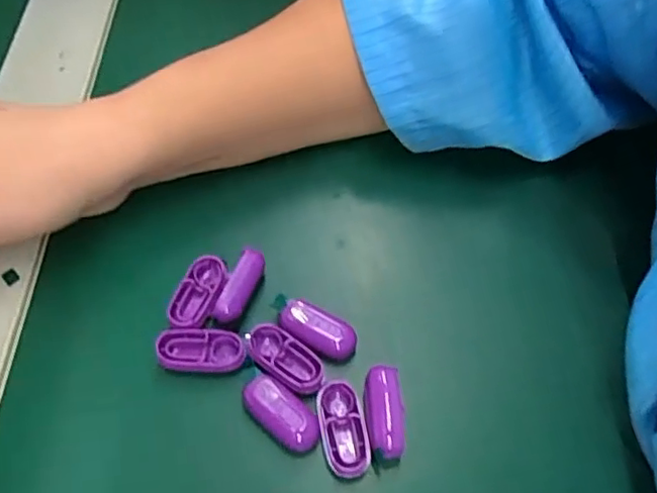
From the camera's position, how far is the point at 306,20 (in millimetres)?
280

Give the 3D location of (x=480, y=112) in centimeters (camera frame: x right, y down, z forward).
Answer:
(6.4, -5.7, 26.3)

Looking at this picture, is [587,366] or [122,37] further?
[122,37]

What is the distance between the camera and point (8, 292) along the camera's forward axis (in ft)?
0.872

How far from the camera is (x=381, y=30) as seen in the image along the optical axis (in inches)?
10.29

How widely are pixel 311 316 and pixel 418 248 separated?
77 millimetres

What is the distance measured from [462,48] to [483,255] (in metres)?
0.097

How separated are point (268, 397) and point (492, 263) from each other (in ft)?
0.423

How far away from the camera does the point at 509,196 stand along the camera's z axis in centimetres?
29.4

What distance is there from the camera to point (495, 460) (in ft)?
0.922

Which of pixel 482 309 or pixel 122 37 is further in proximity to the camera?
pixel 122 37

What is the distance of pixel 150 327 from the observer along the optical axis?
270 mm

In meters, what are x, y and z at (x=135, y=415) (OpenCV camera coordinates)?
(-0.080, 0.071, 0.259)

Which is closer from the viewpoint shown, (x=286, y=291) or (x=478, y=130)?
(x=478, y=130)

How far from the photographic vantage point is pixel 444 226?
0.297 meters

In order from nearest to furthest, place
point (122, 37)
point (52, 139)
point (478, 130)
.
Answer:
point (52, 139), point (478, 130), point (122, 37)

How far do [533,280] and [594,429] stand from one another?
2.79 inches

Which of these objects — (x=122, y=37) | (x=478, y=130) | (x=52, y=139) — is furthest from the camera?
(x=122, y=37)

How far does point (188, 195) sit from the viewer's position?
28.4cm

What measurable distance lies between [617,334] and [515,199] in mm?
76

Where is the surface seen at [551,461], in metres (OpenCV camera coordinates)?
(0.099, 0.095, 0.275)

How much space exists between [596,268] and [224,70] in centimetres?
18.8

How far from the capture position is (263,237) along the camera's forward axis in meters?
0.291
